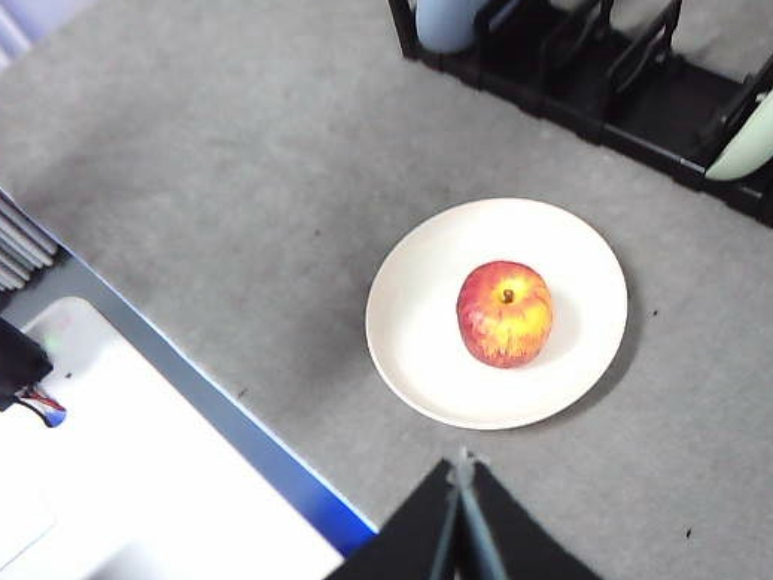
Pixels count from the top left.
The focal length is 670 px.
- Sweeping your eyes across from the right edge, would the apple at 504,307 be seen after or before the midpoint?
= before
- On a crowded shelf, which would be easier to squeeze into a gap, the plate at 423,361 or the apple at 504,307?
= the apple
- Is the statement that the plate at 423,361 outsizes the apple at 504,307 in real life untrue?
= no
